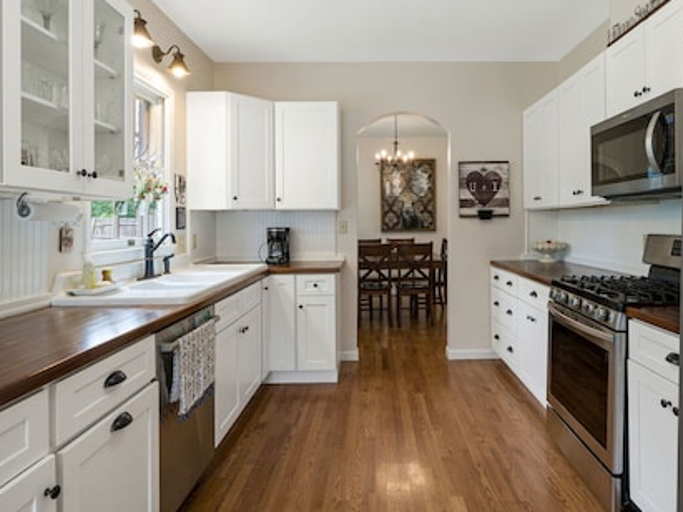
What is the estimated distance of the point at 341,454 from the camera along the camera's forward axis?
2.40 m

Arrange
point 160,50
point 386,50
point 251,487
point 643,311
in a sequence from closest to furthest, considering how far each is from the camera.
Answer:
point 643,311
point 251,487
point 160,50
point 386,50

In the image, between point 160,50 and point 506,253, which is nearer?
point 160,50

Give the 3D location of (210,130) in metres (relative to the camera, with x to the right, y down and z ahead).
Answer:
(-1.02, -1.00, 3.37)

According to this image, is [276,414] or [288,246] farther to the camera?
[288,246]

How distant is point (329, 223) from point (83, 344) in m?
2.62

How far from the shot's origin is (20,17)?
1.37m

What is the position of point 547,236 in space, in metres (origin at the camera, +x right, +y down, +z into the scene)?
(1.87, -0.18, 3.69)

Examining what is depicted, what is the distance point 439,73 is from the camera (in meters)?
3.68

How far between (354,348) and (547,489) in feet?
6.75

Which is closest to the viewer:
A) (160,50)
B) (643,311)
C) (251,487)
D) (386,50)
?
(643,311)

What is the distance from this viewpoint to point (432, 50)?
3.42 metres

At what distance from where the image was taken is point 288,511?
6.50 ft

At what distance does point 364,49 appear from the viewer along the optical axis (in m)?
3.44

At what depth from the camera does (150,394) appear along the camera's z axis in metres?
1.64

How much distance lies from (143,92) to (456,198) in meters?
2.60

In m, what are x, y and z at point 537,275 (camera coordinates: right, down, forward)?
(1.29, 0.12, 2.71)

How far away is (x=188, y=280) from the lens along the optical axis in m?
2.76

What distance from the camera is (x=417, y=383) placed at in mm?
3357

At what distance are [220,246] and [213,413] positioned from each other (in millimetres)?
1910

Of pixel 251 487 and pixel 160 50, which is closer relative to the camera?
pixel 251 487

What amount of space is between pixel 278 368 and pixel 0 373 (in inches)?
93.6

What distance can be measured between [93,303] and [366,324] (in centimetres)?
360
